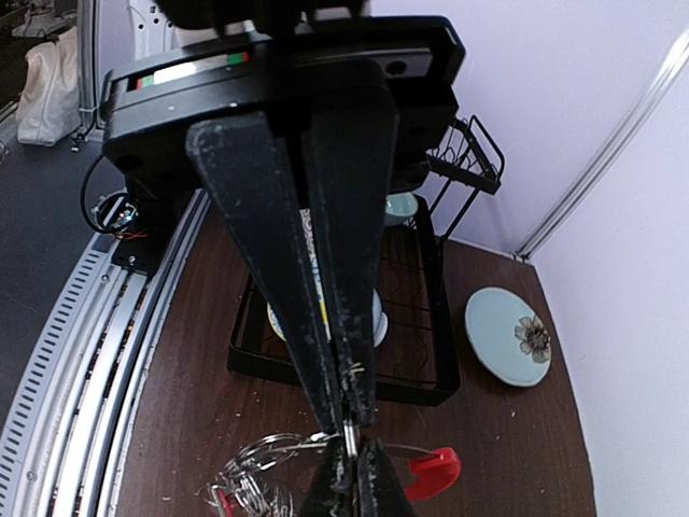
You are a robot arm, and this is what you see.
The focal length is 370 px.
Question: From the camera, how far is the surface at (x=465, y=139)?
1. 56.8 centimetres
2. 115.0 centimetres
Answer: 1

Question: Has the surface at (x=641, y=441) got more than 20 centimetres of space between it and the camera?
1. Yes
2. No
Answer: 1

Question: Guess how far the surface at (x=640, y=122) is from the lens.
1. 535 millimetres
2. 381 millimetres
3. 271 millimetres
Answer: 1

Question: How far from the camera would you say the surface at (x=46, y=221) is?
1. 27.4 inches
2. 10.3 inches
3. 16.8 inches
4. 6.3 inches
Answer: 3

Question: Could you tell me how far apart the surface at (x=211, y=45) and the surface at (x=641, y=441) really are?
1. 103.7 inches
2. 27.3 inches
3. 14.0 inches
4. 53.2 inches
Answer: 2

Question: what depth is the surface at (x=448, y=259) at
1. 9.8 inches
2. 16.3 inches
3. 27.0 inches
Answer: 3

